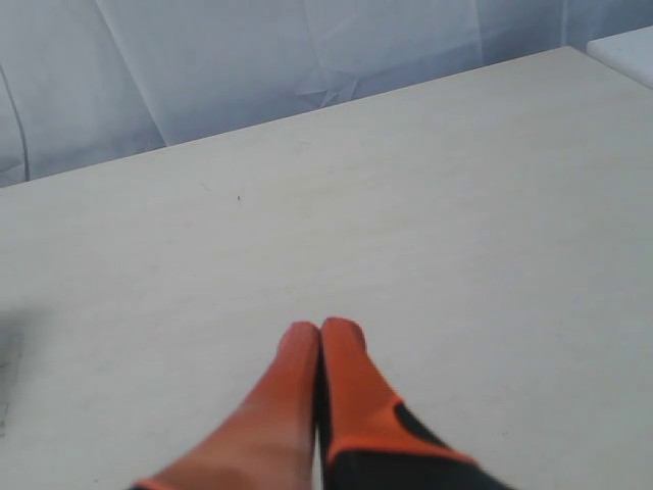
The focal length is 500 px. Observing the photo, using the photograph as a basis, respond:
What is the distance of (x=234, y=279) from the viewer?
0.41m

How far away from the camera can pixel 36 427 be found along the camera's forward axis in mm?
337

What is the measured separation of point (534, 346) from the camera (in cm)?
30.2

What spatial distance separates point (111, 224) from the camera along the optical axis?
532mm

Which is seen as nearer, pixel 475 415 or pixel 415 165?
pixel 475 415

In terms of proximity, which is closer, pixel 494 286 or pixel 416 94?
pixel 494 286

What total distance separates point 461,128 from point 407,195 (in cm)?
12.7

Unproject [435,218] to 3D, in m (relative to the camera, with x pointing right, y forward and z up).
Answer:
(0.092, 0.418, 0.004)

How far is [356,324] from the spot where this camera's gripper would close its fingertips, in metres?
0.23

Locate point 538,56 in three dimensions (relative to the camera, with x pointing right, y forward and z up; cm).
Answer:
(26.4, 62.7, 20.6)

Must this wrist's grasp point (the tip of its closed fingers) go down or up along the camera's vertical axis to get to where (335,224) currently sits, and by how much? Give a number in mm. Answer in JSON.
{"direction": "up", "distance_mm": 31}

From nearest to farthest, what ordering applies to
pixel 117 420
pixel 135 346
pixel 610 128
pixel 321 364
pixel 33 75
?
pixel 321 364 < pixel 117 420 < pixel 135 346 < pixel 610 128 < pixel 33 75

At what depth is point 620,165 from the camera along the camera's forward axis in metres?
0.42

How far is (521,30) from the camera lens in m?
0.64

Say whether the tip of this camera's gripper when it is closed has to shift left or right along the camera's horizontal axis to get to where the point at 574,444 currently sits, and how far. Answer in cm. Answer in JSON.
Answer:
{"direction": "right", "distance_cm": 12.5}

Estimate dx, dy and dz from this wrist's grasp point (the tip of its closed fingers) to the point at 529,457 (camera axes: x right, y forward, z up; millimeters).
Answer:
(102, 132, -85)

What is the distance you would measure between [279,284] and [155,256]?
0.14 metres

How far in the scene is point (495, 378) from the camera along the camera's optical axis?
29.1cm

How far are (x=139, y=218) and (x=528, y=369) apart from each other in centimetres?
40.0

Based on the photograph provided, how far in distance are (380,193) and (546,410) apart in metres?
0.24

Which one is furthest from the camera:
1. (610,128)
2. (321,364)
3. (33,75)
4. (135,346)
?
(33,75)

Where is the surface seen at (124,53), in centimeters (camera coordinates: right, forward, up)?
(-24.1, 61.0, 20.4)

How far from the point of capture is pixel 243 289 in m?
0.40

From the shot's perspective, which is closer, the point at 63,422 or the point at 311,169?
the point at 63,422

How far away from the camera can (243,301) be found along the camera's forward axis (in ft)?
1.28

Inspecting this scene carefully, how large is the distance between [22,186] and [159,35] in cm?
26.9

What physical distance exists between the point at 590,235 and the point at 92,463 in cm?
36.2
